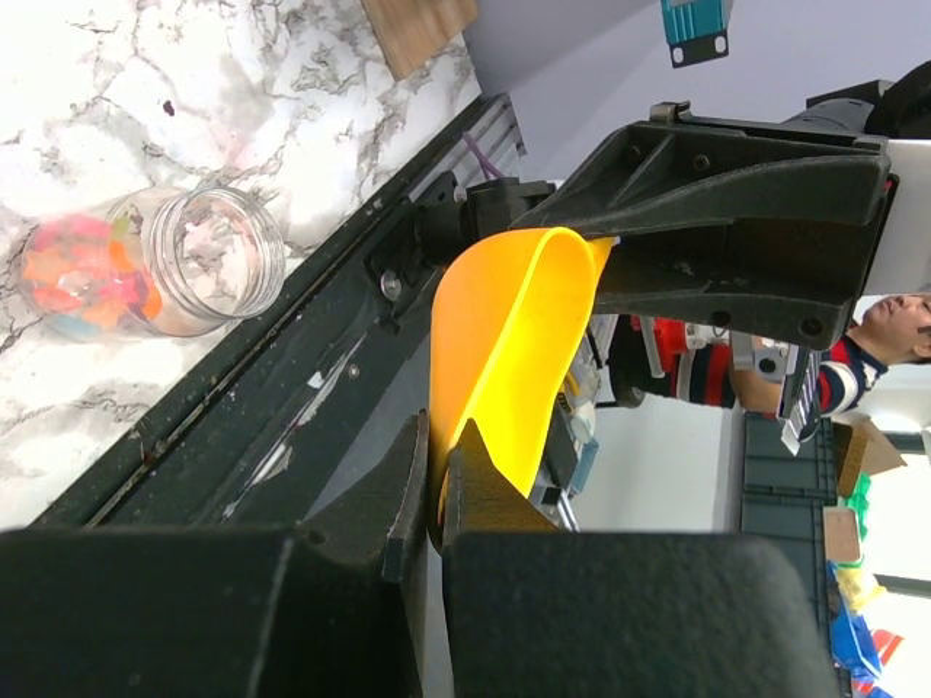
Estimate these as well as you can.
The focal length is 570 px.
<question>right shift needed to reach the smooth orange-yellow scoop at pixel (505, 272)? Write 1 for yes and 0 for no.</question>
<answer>1</answer>
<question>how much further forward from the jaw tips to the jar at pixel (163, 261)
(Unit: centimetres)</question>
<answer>Around 10.3 cm forward.</answer>
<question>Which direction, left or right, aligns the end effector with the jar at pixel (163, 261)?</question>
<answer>It's left for the jar at pixel (163, 261).</answer>
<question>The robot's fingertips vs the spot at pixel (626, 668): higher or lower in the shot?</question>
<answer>The robot's fingertips are higher in the shot.</answer>
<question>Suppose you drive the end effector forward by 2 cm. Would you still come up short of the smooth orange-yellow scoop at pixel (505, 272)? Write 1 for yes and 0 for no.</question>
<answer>1</answer>
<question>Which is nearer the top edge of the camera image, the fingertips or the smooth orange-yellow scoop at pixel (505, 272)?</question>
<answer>The smooth orange-yellow scoop at pixel (505, 272) is closer to the top edge than the fingertips.</answer>
